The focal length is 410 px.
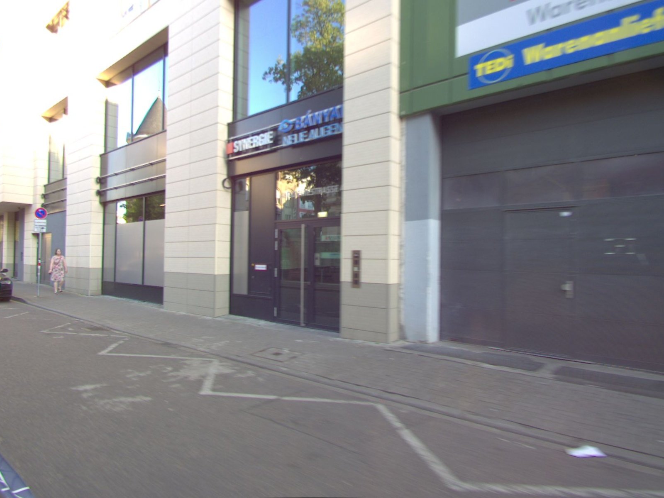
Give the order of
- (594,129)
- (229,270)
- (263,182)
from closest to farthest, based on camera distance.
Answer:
(594,129)
(263,182)
(229,270)

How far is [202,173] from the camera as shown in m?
10.9

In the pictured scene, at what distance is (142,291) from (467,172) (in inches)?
442

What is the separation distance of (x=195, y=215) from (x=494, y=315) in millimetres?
7806

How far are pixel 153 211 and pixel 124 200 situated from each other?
2219 centimetres

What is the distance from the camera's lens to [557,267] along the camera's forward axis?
20.9 ft

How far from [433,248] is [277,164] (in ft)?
13.9

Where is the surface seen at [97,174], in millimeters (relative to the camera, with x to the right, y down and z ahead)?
(-9155, -2808, 15809)

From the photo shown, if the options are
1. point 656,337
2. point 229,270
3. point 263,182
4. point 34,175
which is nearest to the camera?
point 656,337

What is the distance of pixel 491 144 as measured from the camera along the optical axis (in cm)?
702

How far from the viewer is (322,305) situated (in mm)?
14469

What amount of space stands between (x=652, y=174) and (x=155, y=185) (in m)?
12.3

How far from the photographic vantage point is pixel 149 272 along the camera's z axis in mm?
13430

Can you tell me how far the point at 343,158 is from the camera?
788 centimetres

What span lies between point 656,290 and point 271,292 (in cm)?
703

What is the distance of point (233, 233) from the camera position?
35.1 feet

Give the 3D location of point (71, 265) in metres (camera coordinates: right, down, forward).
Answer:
(-10.73, 0.67, 16.63)

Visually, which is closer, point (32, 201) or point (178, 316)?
point (178, 316)

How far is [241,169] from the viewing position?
10.3m

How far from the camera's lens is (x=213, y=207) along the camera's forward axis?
10.5 metres

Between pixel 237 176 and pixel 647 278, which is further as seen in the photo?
pixel 237 176

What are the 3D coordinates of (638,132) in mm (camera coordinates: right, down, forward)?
(4126, -1533, 5747)

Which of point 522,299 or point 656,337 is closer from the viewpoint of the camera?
point 656,337
